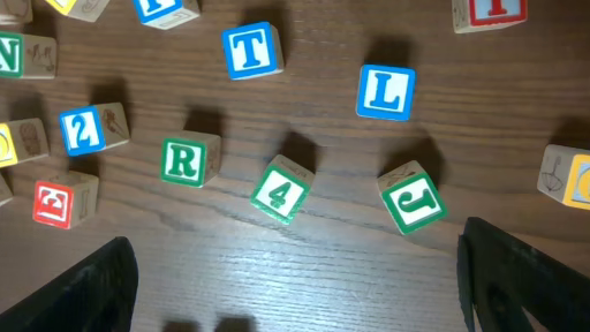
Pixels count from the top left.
Question: Would the centre of the photo get closer to the green block at (5, 43) if the green block at (5, 43) were nudged slightly leftward?
Answer: No.

Question: Asked which side of the green-framed cube at (191, 148) the green block at (5, 43) is on, which answer would be a lie, left or right?
Answer: Right.

Question: If a vertical line swept across the image from right to left, which would it hit last: the green-framed cube at (191, 148) or the green-edged cube at (284, 188)?
Answer: The green-framed cube.

